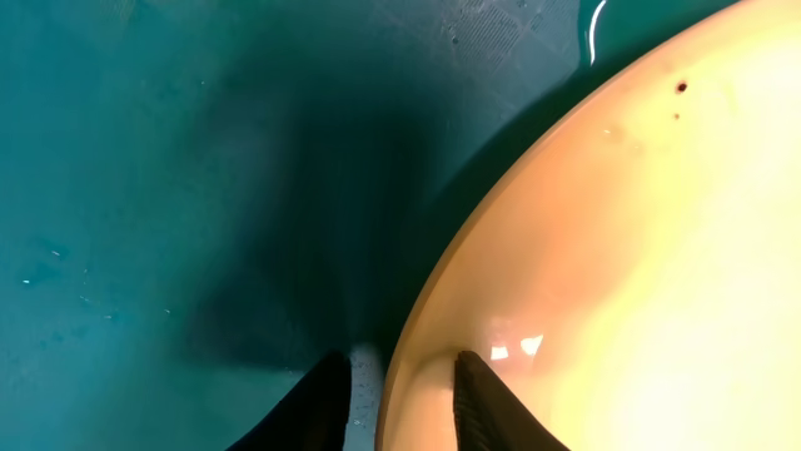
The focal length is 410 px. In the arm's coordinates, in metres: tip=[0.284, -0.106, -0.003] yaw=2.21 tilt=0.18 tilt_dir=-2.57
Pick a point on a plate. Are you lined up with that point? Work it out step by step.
Plate: at (627, 249)
Going straight down, the gripper lands at: (399, 369)
Offset right in the picture ≈ 0.051 m
Offset up in the picture ≈ 0.030 m
Picture right, in the arm's axes = (cos(yaw), sin(yaw)) = (cos(2.21), sin(2.21)) = (-0.597, 0.803)
Picture up, in the arm's axes = (-sin(yaw), cos(yaw)) = (-0.803, -0.597)
Move = offset right × picture right + offset up × picture up = 0.051 × (-0.597, 0.803) + 0.030 × (-0.803, -0.597) = (-0.055, 0.023) m
Target = tip + move = (0.284, -0.106) + (-0.055, 0.023) = (0.229, -0.083) m
Distance to move = √((-0.055)² + 0.023²) = 0.060 m
Lined up (within 0.02 m)? 0.060 ≥ 0.02, so no
